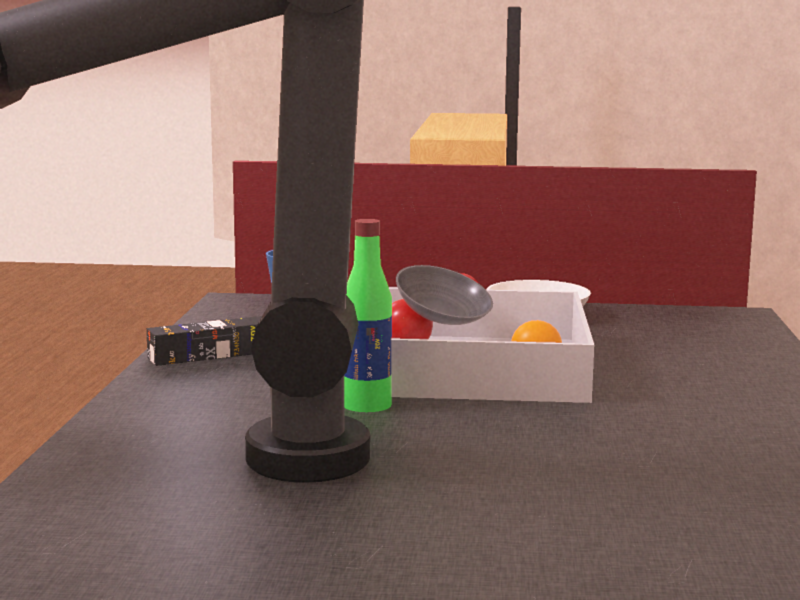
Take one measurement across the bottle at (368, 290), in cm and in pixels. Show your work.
Physical size ≈ 23.4 cm
Edges: (368, 219), (368, 411)
Apparent size = 411 - 219 = 192 px
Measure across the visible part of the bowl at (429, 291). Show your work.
Physical size ≈ 13.8 cm
Edges: (396, 280), (489, 311)
Apparent size = √((489 - 396)² + (311 - 280)²) = 98 px
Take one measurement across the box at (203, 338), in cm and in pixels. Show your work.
Physical size ≈ 5.3 cm
Edges: (202, 322), (206, 359)
Apparent size = √((206 - 202)² + (359 - 322)²) = 37 px
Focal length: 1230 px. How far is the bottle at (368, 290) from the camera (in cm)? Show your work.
Distance = focal length × physical size / apparent size = 1230 × 23.4 / 192 = 149.9 cm
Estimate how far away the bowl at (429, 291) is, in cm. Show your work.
Distance = focal length × physical size / apparent size = 1230 × 13.8 / 98 = 173.2 cm
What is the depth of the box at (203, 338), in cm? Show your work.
Distance = focal length × physical size / apparent size = 1230 × 5.3 / 37 = 176.2 cm
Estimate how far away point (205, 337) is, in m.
1.71
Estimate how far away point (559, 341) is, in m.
1.64
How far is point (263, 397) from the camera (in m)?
1.55
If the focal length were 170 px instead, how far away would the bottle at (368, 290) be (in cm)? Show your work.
Distance = focal length × physical size / apparent size = 170 × 23.4 / 192 = 20.7 cm
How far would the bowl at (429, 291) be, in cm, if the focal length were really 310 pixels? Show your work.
Distance = focal length × physical size / apparent size = 310 × 13.8 / 98 = 43.7 cm
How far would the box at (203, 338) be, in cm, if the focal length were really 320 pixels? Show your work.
Distance = focal length × physical size / apparent size = 320 × 5.3 / 37 = 45.8 cm
